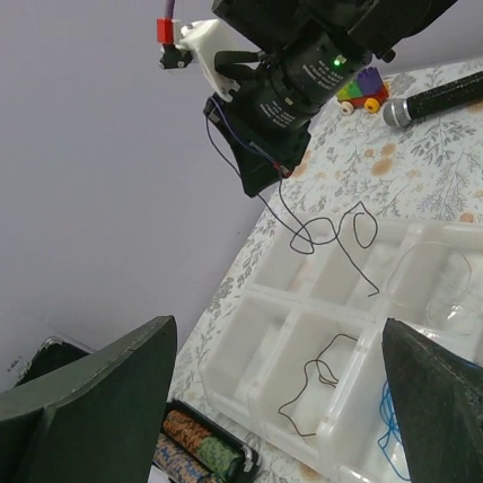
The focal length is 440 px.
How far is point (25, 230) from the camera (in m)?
0.64
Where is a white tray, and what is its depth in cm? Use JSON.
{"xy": [300, 299], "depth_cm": 60.8}
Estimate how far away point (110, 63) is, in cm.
68.7
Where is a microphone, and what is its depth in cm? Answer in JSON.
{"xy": [401, 112], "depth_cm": 76.2}
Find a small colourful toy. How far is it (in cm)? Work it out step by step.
Pixel: (366, 90)
Edge pixels: (343, 114), (381, 79)
Apparent size = sqrt((381 - 343)^2 + (114 - 79)^2) = 52 px
Actual size ≈ 10.7 cm
Depth = focal length * actual size / apparent size = 440 * 10.7 / 52 = 90.5 cm
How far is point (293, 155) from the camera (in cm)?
42.0
